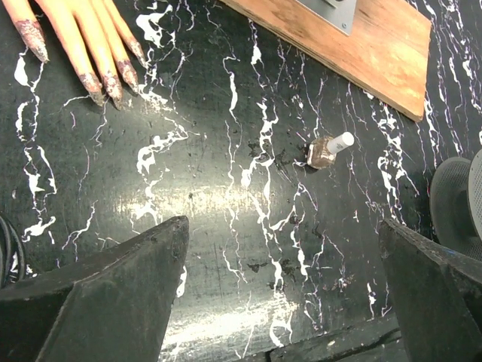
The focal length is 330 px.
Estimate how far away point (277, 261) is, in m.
0.363
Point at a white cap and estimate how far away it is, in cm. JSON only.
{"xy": [343, 141], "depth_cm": 35.9}
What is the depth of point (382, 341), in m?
0.414
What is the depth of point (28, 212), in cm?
26.5
